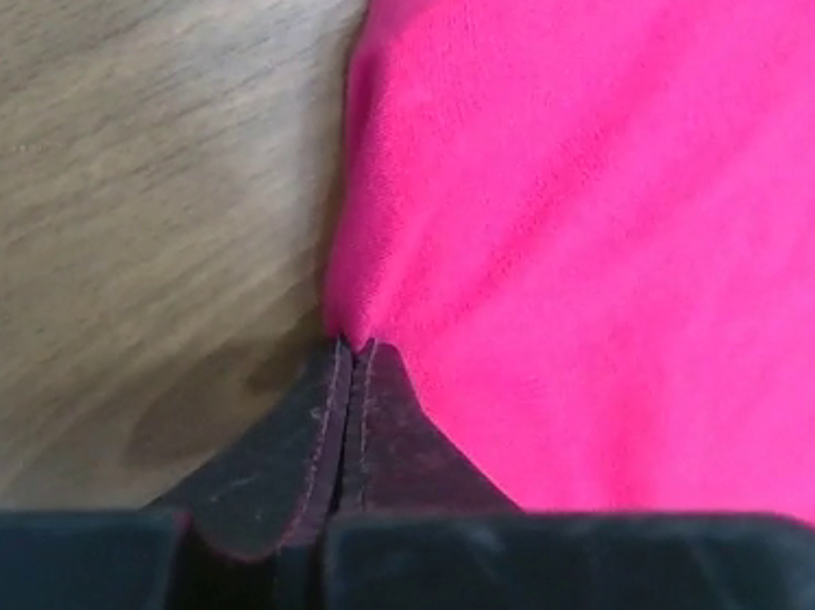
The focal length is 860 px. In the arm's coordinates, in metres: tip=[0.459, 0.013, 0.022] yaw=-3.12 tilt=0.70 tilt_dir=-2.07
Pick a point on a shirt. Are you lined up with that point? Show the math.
Shirt: at (735, 162)
Spot straight below the gripper: (350, 347)
Error right in the picture ≈ 0.087 m
Error up in the picture ≈ 0.027 m
Picture right, in the arm's axes = (cos(yaw), sin(yaw)) = (cos(-3.12), sin(-3.12)) = (-1.000, -0.022)
Picture up, in the arm's axes = (-sin(yaw), cos(yaw)) = (0.022, -1.000)
Move = error right * picture right + error up * picture up = 0.087 * (-1.000, -0.022) + 0.027 * (0.022, -1.000) = (-0.086, -0.029) m
New position = tip + move = (0.459, 0.013) + (-0.086, -0.029) = (0.373, -0.016) m
Distance to move = sqrt((-0.086)^2 + (-0.029)^2) = 0.091 m
Lined up (within 0.02 m)? 0.091 >= 0.02, so no
